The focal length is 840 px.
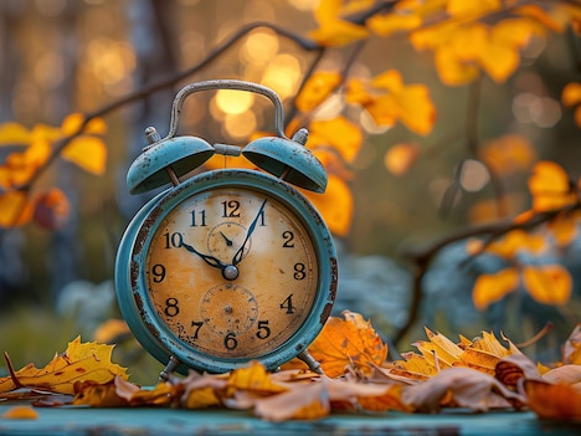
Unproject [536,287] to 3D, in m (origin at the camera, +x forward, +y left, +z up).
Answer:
(3.27, -0.97, -0.27)

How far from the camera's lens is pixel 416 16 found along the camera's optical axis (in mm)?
2289

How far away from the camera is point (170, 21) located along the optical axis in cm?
374

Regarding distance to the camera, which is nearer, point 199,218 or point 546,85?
point 199,218

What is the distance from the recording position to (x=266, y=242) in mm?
1452

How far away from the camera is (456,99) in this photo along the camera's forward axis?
48.2ft

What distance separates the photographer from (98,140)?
2.59 metres

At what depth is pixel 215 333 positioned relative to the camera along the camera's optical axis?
1.42 meters

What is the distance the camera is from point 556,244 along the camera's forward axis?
205 inches

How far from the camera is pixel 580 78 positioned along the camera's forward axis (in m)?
8.76

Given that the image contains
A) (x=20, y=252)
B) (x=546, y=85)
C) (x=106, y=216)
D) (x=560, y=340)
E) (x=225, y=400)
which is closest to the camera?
(x=225, y=400)

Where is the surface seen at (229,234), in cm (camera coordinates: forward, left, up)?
(144, 11, -3)

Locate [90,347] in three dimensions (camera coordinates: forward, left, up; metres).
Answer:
(1.38, 0.33, -0.21)

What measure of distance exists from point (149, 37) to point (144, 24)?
0.06 metres

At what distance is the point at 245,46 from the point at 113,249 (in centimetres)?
1999

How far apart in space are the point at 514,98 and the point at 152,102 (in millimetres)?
11666

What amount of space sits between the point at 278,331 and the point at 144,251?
26 cm

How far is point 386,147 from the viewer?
1536cm

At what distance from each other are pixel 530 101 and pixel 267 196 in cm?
1440

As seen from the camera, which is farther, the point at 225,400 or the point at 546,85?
the point at 546,85

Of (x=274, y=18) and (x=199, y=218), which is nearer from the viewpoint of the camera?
(x=199, y=218)

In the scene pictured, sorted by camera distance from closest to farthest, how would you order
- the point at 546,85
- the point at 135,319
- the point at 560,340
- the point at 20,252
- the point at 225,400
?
the point at 225,400 → the point at 135,319 → the point at 560,340 → the point at 546,85 → the point at 20,252

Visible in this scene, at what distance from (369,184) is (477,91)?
42.9ft
